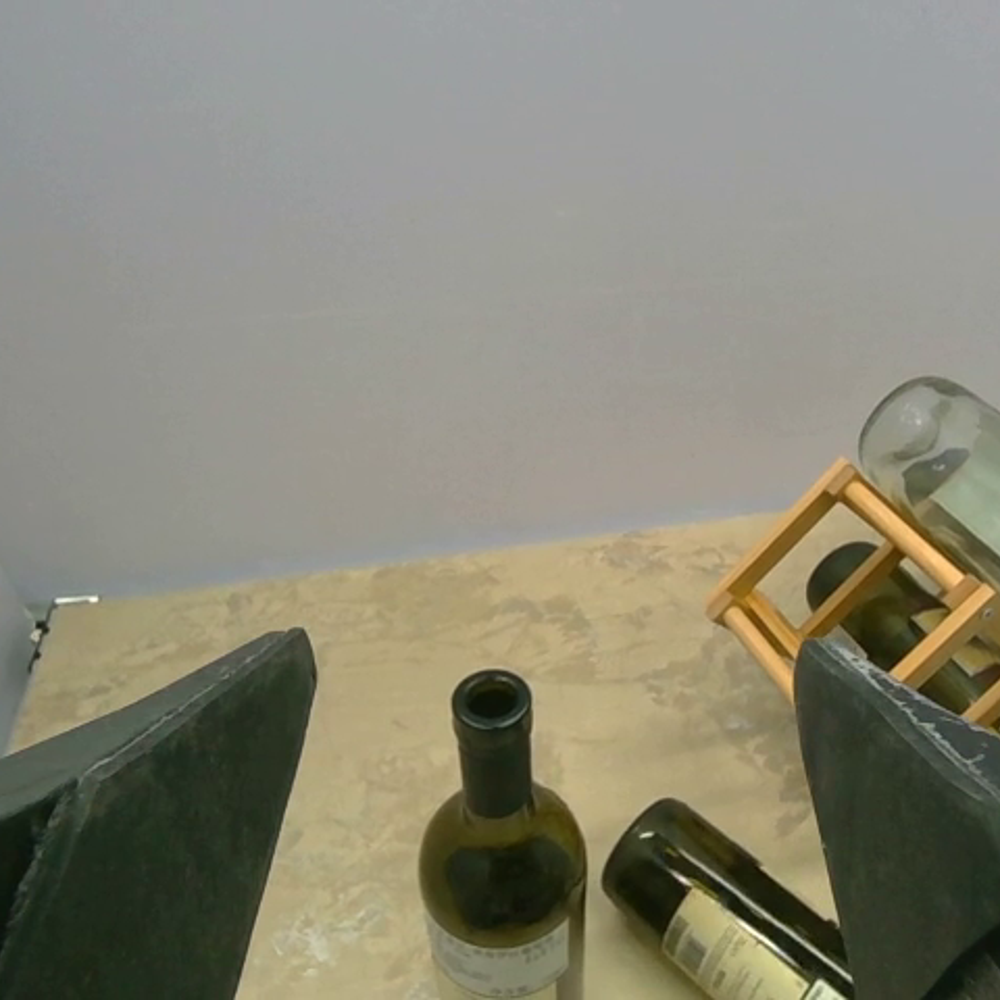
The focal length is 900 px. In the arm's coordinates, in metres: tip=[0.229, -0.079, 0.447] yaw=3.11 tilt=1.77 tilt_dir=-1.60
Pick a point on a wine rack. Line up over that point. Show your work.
Wine rack: pixel (778, 536)
Spot straight below the gripper: below the image
Offset right in the image ≈ 0.121 m
Offset up in the image ≈ 0.327 m
Image right, in the arm's axes = (cos(yaw), sin(yaw)) = (cos(3.11), sin(3.11)) = (-1.000, 0.032)
Image up, in the arm's axes = (-sin(yaw), cos(yaw)) = (-0.032, -1.000)
Move = offset right × image right + offset up × image up = 0.121 × (-1.000, 0.032) + 0.327 × (-0.032, -1.000) = (-0.131, -0.323) m
New position = tip + move = (0.229, -0.079) + (-0.131, -0.323) = (0.098, -0.402) m
Length of the move = √((-0.131)² + (-0.323)²) = 0.349 m
Lined up before the move (within 0.02 m)? 0.349 ≥ 0.02, so no
